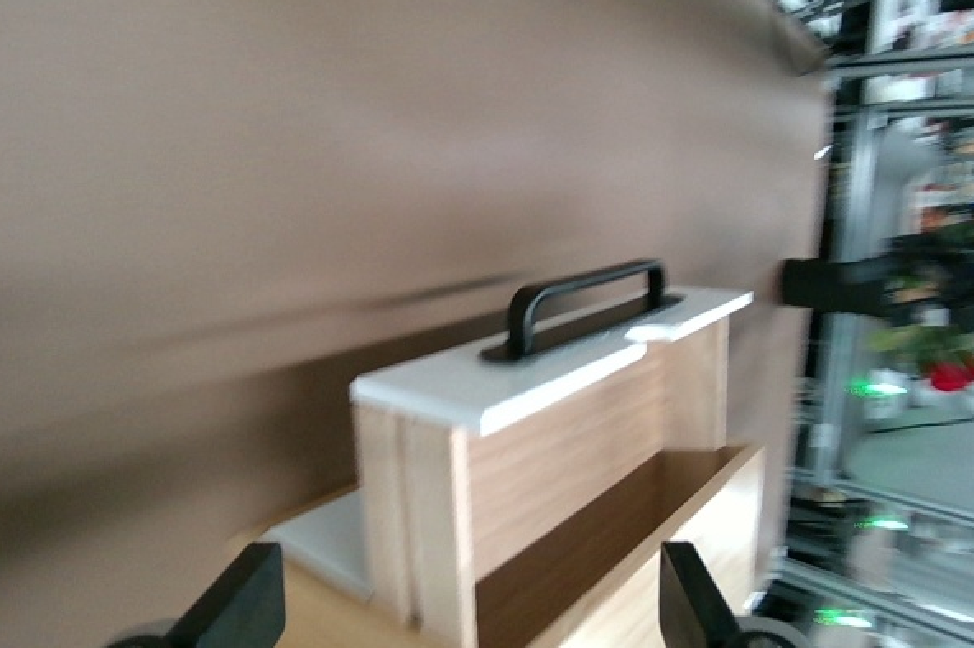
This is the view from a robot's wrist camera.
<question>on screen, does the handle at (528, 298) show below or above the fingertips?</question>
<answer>In the shot, the handle at (528, 298) is above the fingertips.</answer>
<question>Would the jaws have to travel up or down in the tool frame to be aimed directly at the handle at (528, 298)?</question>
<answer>It's up.</answer>
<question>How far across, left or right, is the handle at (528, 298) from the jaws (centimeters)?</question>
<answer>Should be 1.8 cm right.</answer>
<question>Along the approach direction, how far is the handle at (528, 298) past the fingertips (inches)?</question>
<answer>6.8 in in the pointing direction.</answer>
